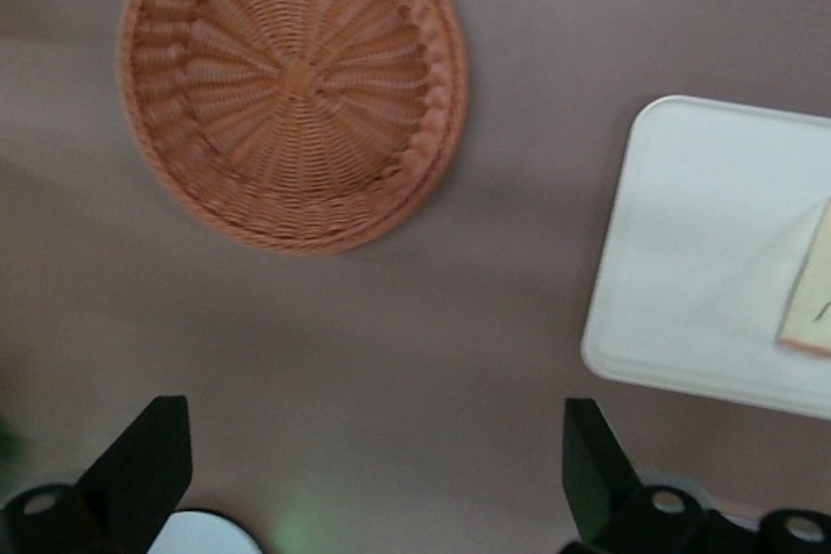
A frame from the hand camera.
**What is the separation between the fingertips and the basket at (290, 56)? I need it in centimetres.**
43.5 centimetres.

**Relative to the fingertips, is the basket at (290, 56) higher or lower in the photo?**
Higher.

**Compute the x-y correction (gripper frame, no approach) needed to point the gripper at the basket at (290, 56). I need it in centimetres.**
Left by 10.4 centimetres / up by 11.3 centimetres.

